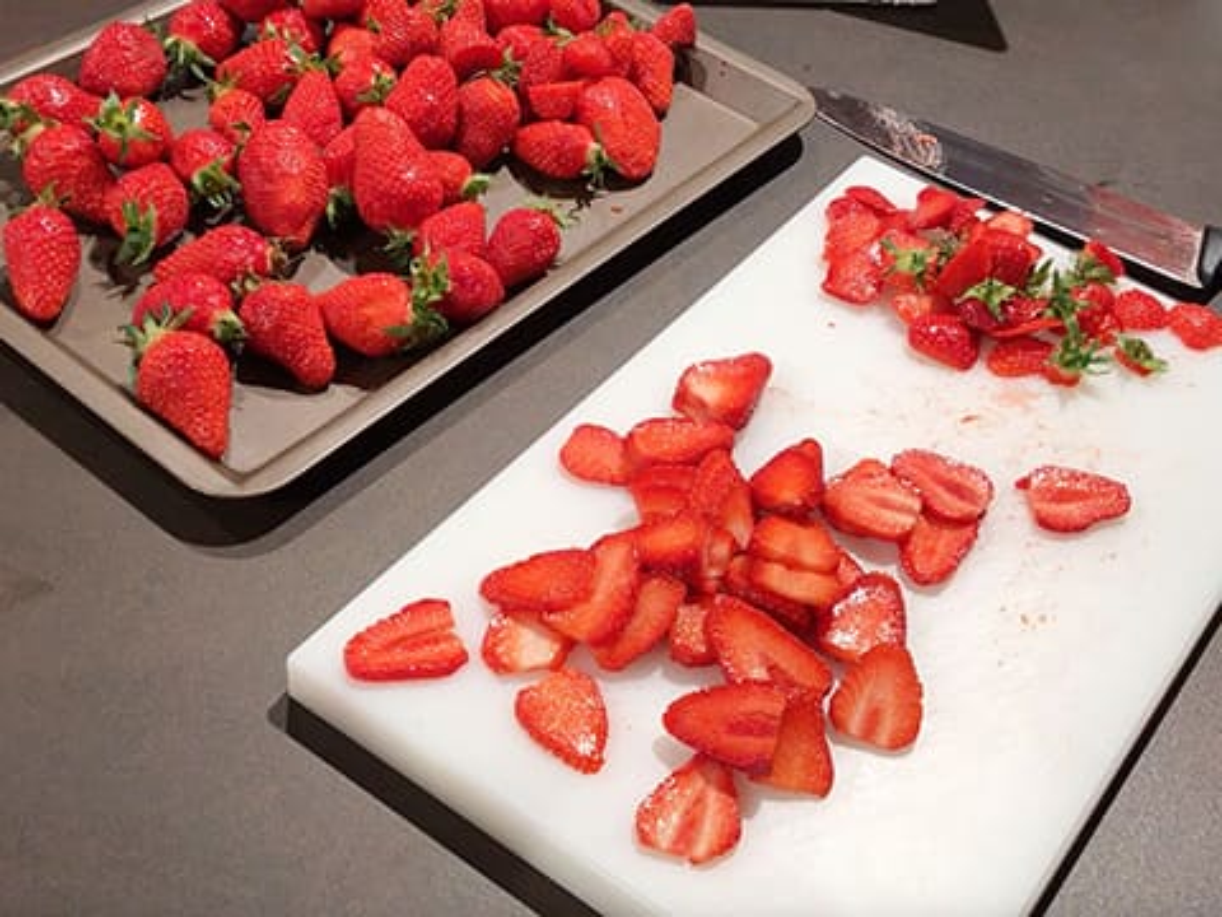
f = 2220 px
- In three-dimensional space, how far apart are the strawberry slice at (762, 650) and the whole strawberry at (184, 383)? Reply in plain English.
- The distance is about 8.0in.
- Checking: how far is the point at (1017, 767) from the point at (556, 324)? Reply in plain English.
- The distance is about 9.5in.
- Q: distance between the point at (1001, 480) and the point at (227, 29)? Reply in plain English.
- Just about 13.9in.
- hey which is further back, the strawberry slice at (762, 650) or the point at (556, 324)
Reply in plain English.
- Looks like the point at (556, 324).
